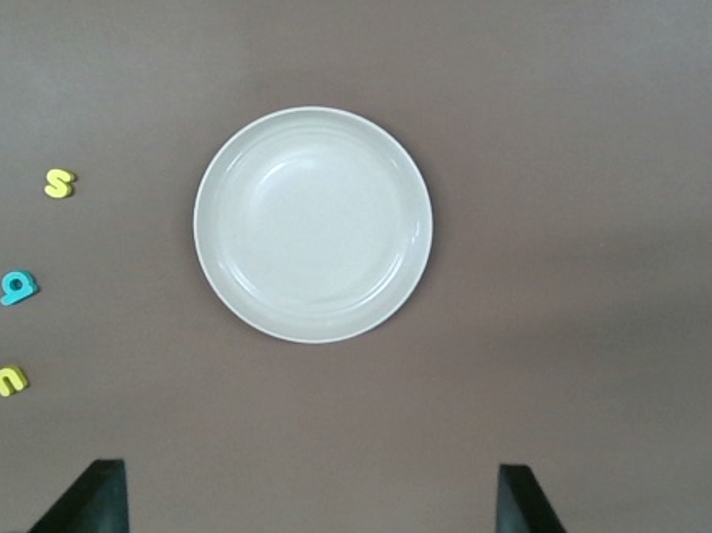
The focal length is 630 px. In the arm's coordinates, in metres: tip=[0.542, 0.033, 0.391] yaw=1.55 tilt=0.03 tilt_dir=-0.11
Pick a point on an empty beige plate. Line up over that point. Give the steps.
Empty beige plate: at (315, 224)
Where the gripper would land: (343, 251)
Offset right in the picture ≈ -0.024 m
Offset up in the picture ≈ 0.025 m
Picture right, in the arm's axes = (cos(yaw), sin(yaw)) = (cos(1.55), sin(1.55)) = (0.021, 1.000)
Picture up, in the arm's axes = (-sin(yaw), cos(yaw)) = (-1.000, 0.021)
Move = offset right × picture right + offset up × picture up = -0.024 × (0.021, 1.000) + 0.025 × (-1.000, 0.021) = (-0.026, -0.023) m
New position = tip + move = (0.542, 0.033) + (-0.026, -0.023) = (0.516, 0.010) m
Length of the move = √((-0.026)² + (-0.023)²) = 0.035 m
Lined up before moving (within 0.02 m)? 0.035 ≥ 0.02, so no
